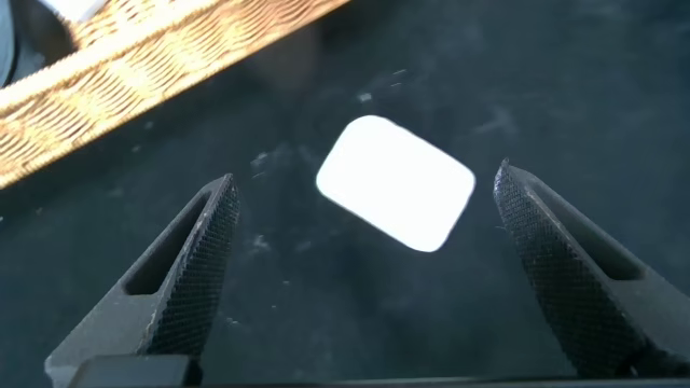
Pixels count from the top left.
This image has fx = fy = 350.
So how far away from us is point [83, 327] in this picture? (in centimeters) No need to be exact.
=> Roughly 7 centimeters from the viewpoint.
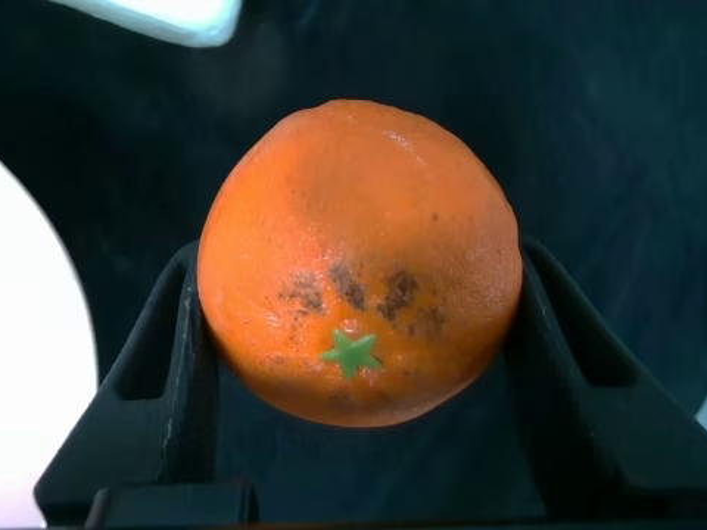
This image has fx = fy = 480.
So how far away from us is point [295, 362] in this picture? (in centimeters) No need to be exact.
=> Roughly 8 centimeters from the viewpoint.
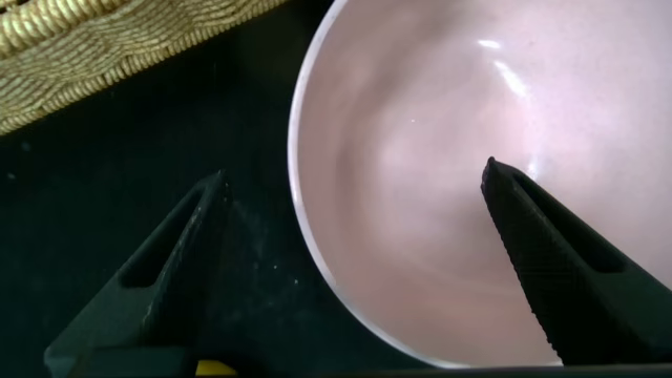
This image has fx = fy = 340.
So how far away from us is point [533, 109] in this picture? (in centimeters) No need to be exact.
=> Roughly 16 centimeters from the viewpoint.
